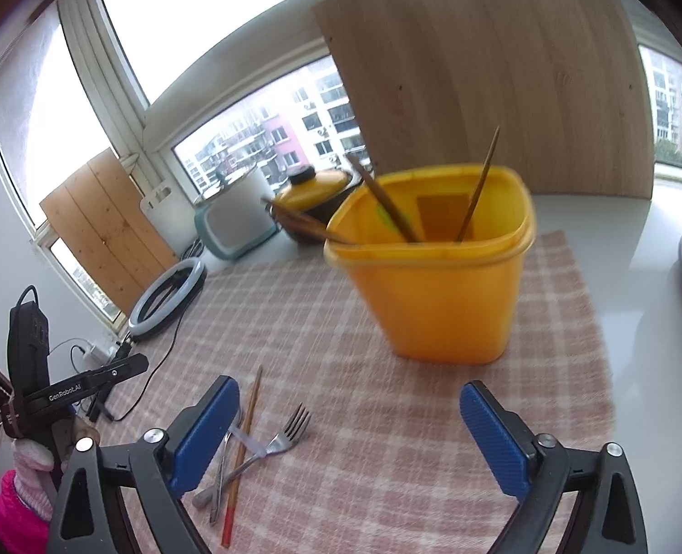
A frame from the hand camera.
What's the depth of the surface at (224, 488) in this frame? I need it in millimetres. 210
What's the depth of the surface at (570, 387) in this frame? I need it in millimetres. 164
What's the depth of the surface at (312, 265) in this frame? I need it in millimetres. 444
